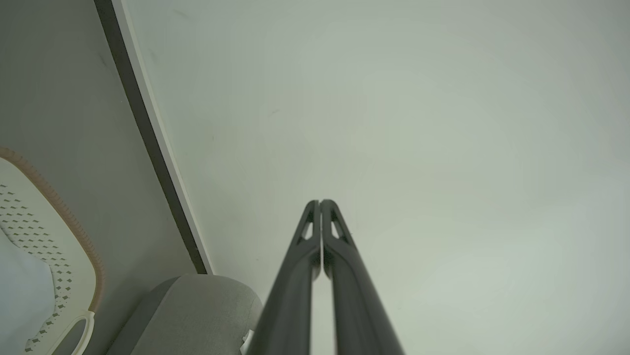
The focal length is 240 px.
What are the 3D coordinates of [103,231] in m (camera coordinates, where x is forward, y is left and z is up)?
(0.541, 0.492, -0.101)

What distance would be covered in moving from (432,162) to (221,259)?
0.81 meters

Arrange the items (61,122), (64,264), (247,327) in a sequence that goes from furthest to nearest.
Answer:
(247,327), (61,122), (64,264)

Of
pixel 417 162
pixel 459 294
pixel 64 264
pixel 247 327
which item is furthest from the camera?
pixel 459 294

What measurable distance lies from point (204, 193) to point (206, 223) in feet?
0.41

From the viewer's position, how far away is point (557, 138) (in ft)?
1.98

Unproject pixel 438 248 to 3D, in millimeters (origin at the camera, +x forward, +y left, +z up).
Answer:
(832, -429, -210)

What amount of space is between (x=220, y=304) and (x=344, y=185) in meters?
0.47

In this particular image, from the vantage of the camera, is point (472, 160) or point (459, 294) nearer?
point (472, 160)

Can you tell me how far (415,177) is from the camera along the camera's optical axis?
69.4cm

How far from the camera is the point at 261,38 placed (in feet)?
1.72

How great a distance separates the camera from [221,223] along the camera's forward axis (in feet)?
2.67

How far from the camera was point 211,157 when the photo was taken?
686mm

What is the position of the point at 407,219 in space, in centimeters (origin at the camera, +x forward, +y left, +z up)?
(77.4, -29.7, -10.2)

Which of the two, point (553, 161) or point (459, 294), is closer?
point (553, 161)

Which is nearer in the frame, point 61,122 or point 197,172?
point 61,122

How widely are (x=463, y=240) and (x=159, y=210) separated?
993mm

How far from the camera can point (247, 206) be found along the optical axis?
77.1 cm

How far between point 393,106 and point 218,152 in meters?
0.48

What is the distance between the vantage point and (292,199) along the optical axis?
752 mm

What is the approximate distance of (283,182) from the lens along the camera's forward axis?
72.0 centimetres

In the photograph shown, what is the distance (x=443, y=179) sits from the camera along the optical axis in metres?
0.69

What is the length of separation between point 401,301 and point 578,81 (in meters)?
0.91
